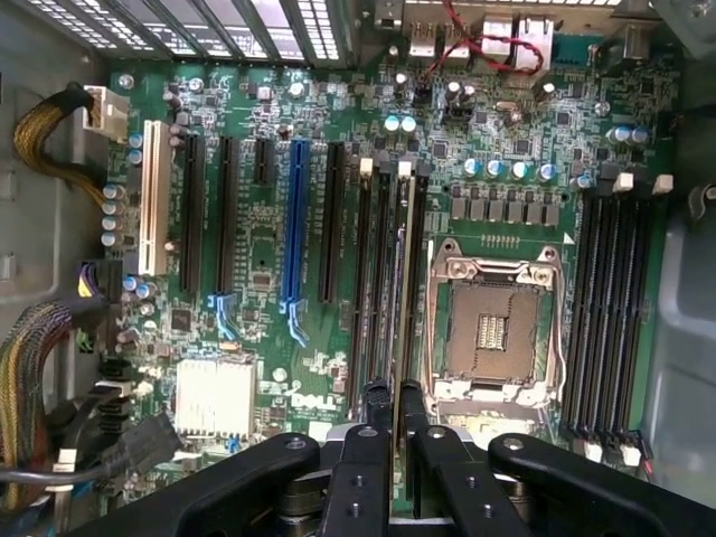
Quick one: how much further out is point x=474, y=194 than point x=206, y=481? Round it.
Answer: approximately 0.16m
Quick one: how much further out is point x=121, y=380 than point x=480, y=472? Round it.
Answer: approximately 0.18m
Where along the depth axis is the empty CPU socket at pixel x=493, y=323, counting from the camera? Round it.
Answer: approximately 0.25m
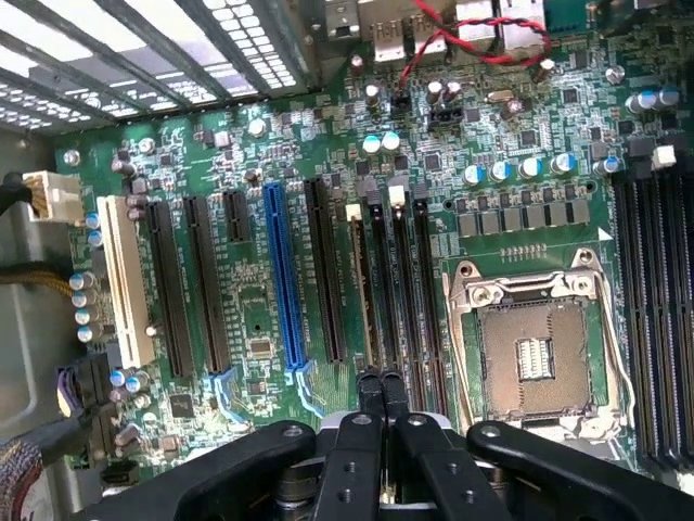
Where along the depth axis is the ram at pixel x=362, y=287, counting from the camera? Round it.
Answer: approximately 0.21m
